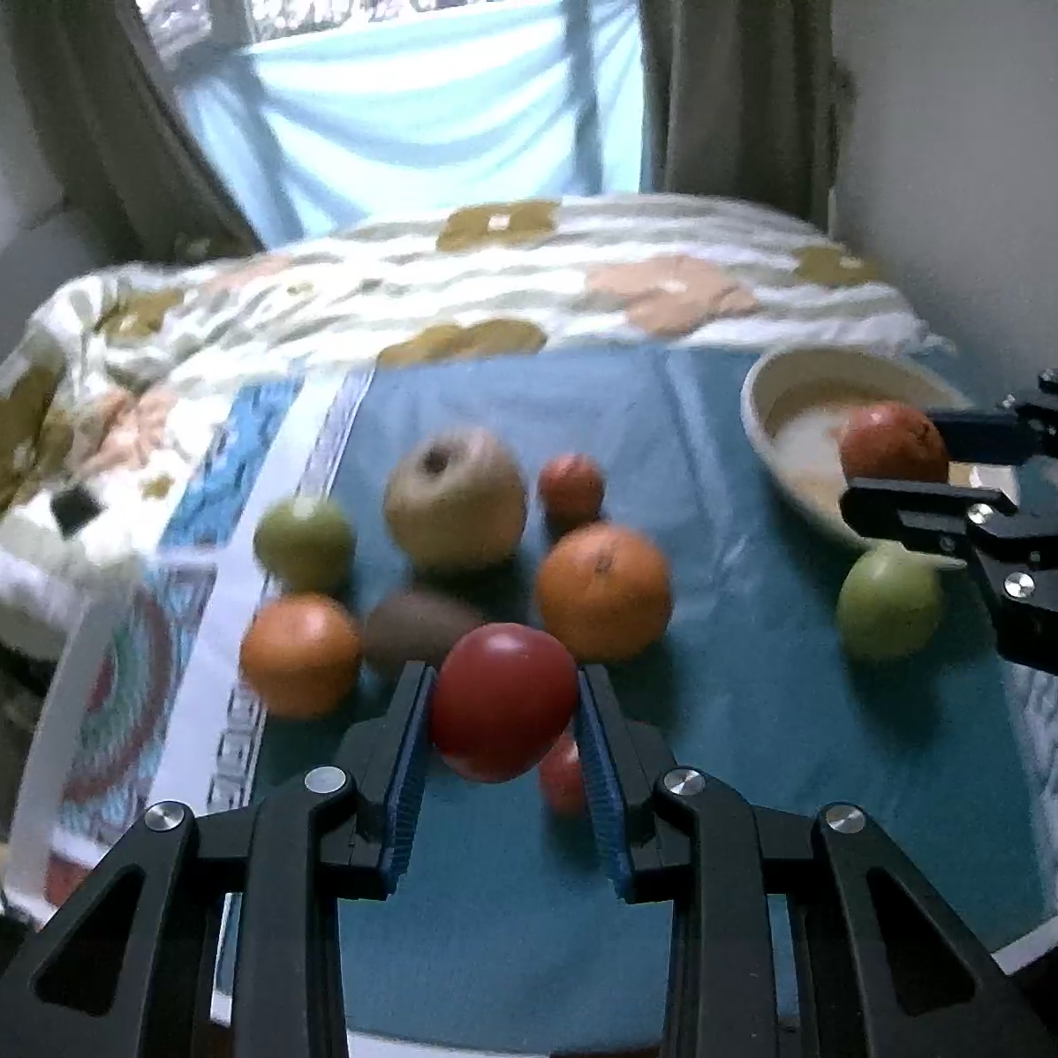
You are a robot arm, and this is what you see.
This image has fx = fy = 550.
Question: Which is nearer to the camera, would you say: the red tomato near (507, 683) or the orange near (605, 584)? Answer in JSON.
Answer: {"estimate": "red tomato"}

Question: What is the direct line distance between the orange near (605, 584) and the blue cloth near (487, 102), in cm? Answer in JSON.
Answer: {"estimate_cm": 154.1}

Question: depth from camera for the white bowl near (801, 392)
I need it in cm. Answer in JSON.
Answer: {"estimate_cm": 33.5}

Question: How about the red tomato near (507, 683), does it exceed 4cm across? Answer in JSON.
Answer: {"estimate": false}

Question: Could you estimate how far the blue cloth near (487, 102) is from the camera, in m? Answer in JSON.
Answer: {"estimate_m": 1.141}

